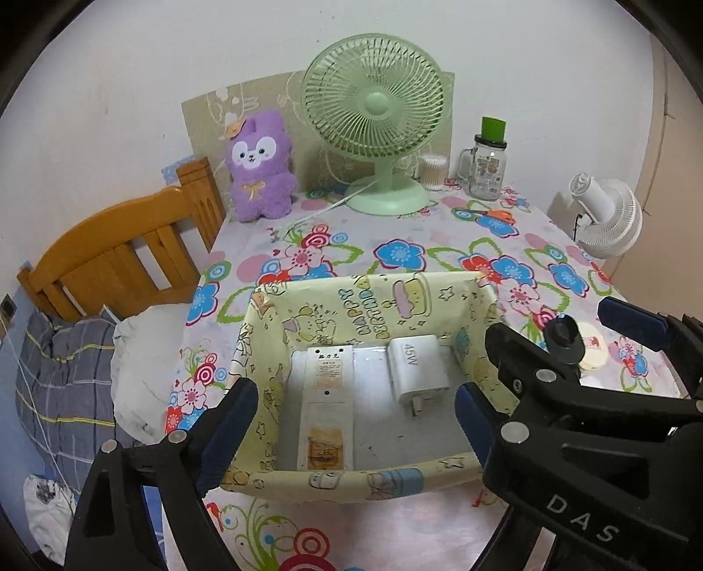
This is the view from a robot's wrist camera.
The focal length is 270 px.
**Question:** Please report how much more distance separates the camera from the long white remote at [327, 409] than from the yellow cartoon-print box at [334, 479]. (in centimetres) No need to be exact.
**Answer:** 10

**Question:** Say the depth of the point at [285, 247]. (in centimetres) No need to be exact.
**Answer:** 43

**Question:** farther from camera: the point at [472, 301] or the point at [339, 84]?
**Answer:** point at [339, 84]

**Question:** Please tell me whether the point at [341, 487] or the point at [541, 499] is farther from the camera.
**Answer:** point at [341, 487]

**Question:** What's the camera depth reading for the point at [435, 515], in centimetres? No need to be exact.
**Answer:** 17

